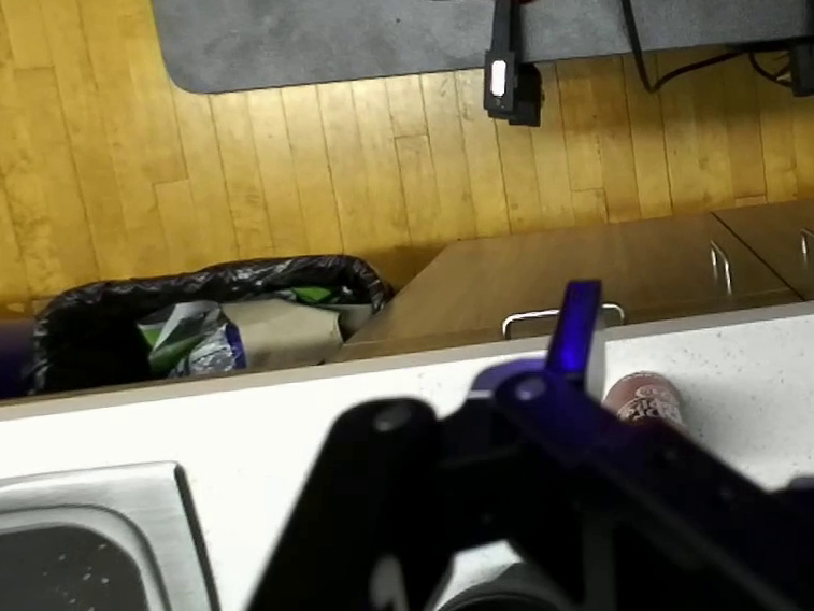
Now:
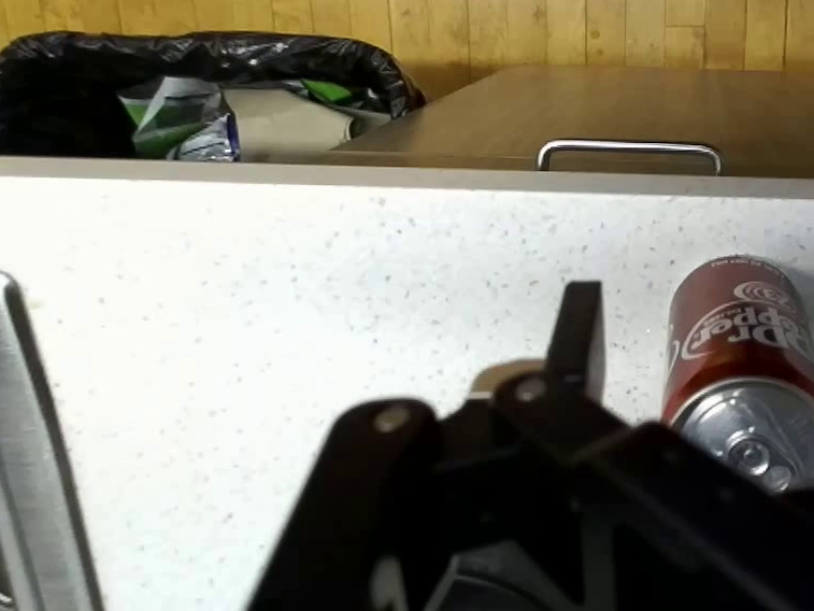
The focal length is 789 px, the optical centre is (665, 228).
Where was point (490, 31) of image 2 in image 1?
[426, 216]
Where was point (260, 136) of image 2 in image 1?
[261, 338]
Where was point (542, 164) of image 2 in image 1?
[505, 333]
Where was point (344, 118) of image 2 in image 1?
[332, 314]
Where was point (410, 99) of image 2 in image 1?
[385, 292]
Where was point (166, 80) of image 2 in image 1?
[178, 305]
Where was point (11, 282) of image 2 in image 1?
[177, 466]
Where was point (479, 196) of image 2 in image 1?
[477, 363]
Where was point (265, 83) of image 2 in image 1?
[261, 295]
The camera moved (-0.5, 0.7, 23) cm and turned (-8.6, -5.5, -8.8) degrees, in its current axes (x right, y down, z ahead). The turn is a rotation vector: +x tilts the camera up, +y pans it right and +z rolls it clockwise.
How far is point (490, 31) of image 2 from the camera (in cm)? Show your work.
In image 1: (426, 216)
Lens distortion: small
Corrected for the turn = (426, 216) rotated by (8.6, 5.5, 8.8) degrees = (517, 68)
Shift in y = 68 - 31 = 37 px
Pixels from centre = 68 - 228 = -160 px
Depth = (focal length · move down - pixels from centre · move ahead) / shift = (789 · 0.7 - (-160) · 23) / 37 = (552.3 - (-3680)) / 37 = 4232.3 / 37 = 114.4 cm
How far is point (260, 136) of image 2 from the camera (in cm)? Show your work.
In image 1: (261, 338)
Lens distortion: small
Corrected for the turn = (261, 338) rotated by (8.6, 5.5, 8.8) degrees = (351, 163)
Shift in x = 351 - 260 = 91 px
Pixels from centre = 351 - 665 = -314 px
Depth = (focal length · move right - pixels from centre · move ahead) / shift = (789 · (-0.5) - (-314) · 23) / 91 = (-394.5 - (-7222)) / 91 = 6827.5 / 91 = 75.0 cm
